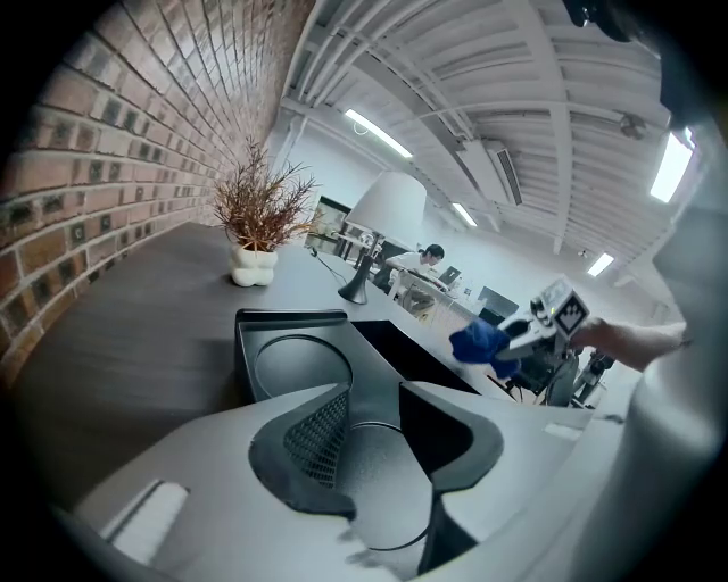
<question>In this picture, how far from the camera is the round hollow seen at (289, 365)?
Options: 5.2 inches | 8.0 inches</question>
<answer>5.2 inches</answer>
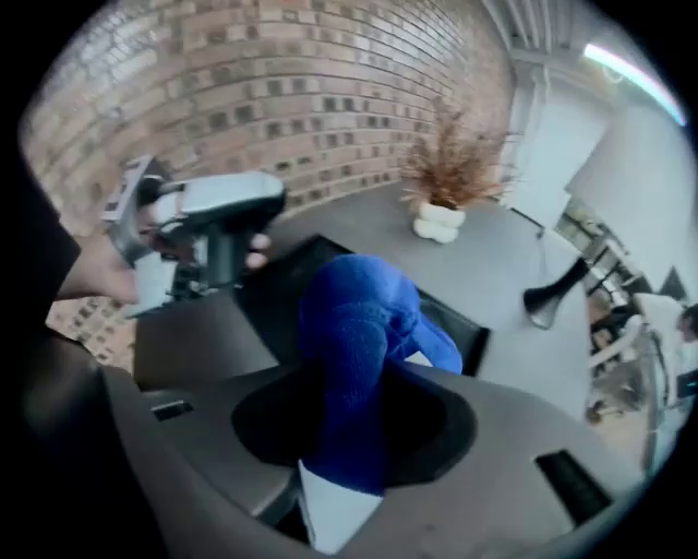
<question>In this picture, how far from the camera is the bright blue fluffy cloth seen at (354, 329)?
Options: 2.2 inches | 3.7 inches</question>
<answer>3.7 inches</answer>
